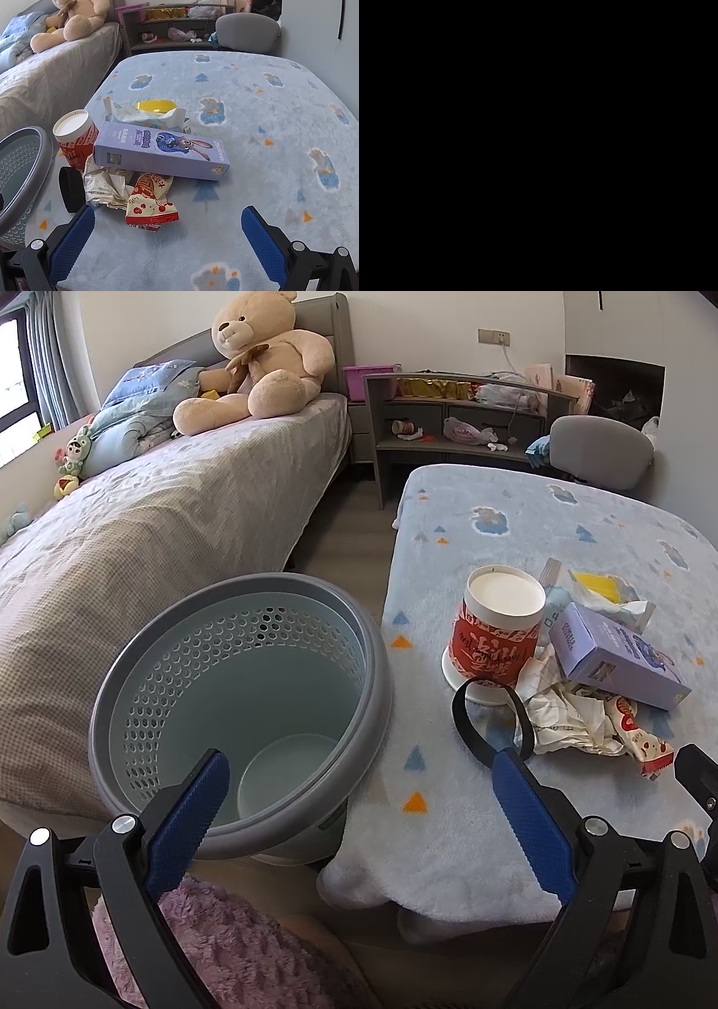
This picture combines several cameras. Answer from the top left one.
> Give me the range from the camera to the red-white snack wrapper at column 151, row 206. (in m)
0.161 m
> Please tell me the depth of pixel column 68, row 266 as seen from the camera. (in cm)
6.2 cm
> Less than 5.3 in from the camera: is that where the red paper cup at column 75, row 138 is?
nope
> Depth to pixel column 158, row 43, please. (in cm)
124.2 cm
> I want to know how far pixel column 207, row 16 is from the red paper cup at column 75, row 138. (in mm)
1618 mm
